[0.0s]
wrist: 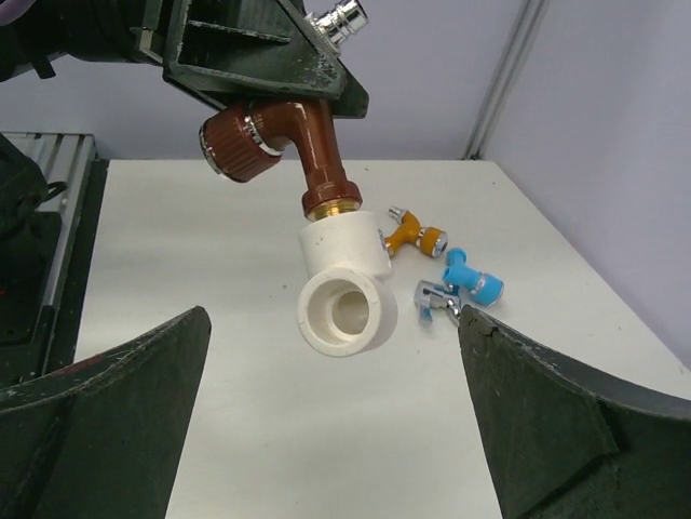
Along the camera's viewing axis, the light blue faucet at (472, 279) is 0.528 m out.
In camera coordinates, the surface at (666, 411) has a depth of 0.065 m.
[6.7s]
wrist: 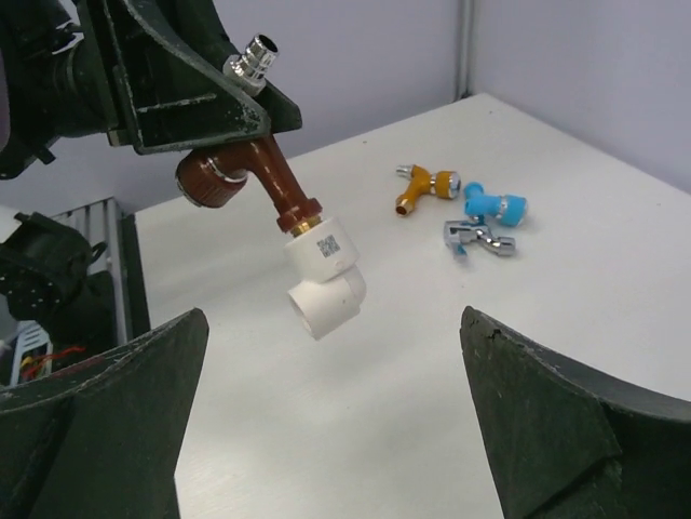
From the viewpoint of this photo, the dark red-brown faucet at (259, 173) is 0.241 m away.
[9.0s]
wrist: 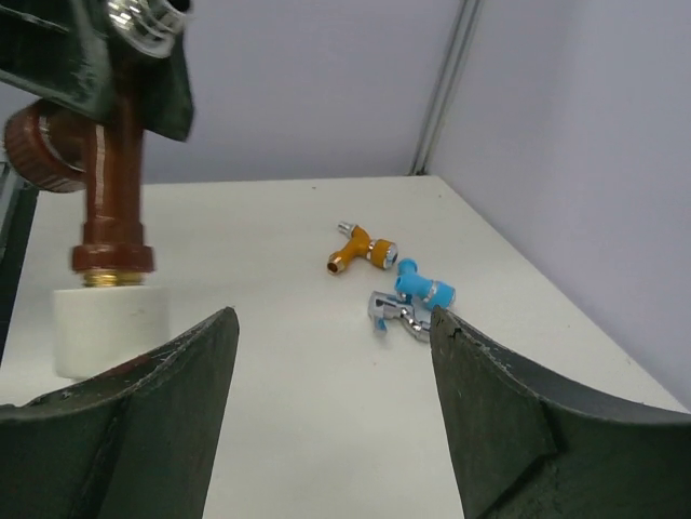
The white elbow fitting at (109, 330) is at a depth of 0.141 m.
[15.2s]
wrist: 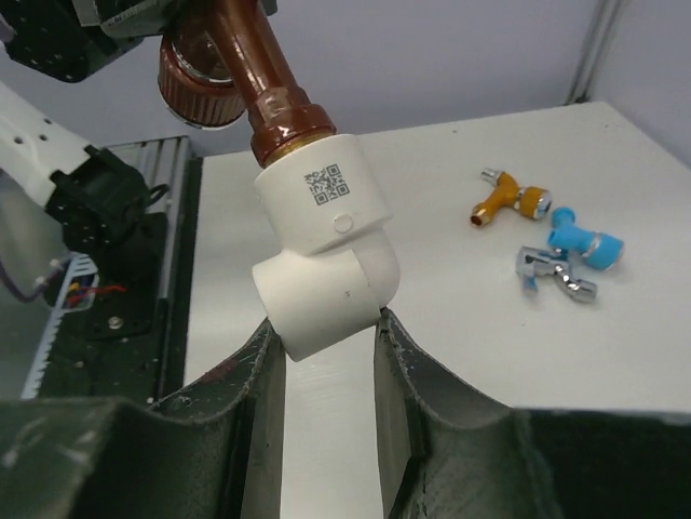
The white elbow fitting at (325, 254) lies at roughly 0.125 m from the camera.
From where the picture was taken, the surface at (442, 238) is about 0.531 m away.
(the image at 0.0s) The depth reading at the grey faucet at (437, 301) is 0.521 m.
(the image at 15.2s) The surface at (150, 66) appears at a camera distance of 0.643 m.
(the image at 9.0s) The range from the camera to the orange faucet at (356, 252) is 0.599 m.
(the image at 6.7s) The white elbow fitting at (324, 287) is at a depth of 0.238 m.
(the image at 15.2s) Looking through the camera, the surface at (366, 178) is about 0.128 m away.
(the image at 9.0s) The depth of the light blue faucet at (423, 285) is 0.529 m.
